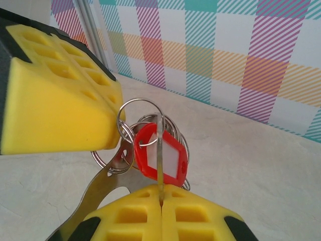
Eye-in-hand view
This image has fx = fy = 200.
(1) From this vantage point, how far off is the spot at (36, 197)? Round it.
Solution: 44 centimetres.
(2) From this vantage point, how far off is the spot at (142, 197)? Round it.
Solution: 8 centimetres.
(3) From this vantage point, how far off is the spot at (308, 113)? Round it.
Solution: 46 centimetres.
